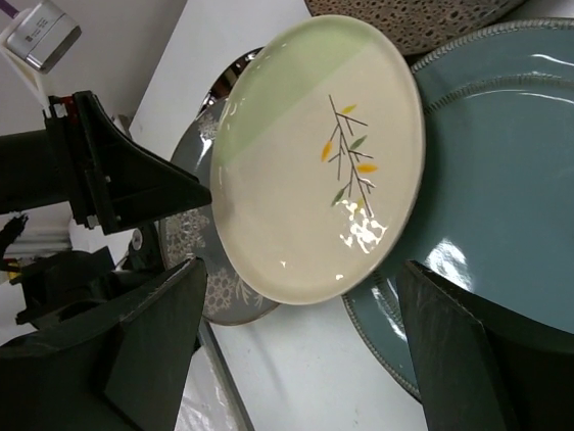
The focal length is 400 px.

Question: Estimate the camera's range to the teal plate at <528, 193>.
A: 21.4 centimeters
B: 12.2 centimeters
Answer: A

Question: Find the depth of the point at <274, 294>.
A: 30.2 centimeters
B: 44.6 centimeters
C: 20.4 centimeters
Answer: A

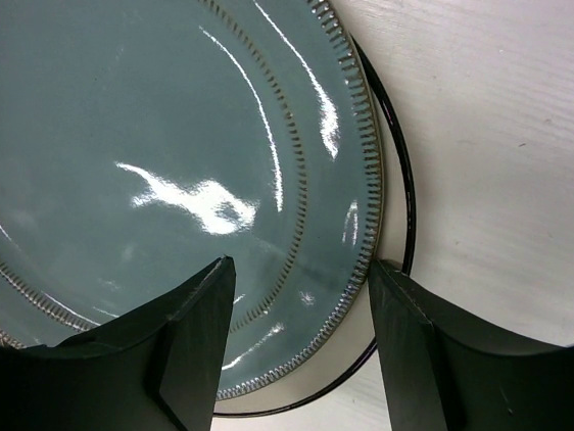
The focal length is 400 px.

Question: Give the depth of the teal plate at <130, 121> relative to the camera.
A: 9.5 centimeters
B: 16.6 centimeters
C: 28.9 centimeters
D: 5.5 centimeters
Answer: B

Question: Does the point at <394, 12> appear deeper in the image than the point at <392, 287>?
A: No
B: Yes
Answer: B

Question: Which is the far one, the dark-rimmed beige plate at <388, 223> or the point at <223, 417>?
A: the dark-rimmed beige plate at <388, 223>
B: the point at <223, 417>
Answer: B

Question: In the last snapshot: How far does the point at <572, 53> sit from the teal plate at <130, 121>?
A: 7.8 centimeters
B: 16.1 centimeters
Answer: B

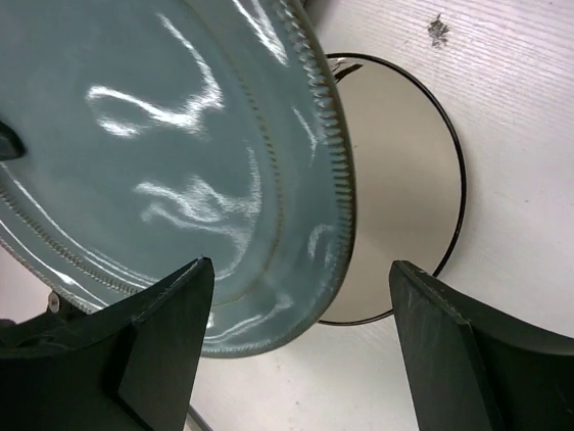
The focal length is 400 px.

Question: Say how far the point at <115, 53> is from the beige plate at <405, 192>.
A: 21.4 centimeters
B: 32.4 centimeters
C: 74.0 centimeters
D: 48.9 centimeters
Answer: A

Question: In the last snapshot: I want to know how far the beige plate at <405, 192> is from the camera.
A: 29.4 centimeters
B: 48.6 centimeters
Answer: A

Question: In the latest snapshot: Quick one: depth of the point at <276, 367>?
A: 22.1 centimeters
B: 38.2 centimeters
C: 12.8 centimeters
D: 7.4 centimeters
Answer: B

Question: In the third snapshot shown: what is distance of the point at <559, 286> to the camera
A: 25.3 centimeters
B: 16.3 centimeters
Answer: A

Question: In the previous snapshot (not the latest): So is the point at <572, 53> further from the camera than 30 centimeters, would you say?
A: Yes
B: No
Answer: B

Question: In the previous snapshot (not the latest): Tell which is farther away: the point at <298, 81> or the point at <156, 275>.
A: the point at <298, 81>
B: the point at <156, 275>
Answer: B

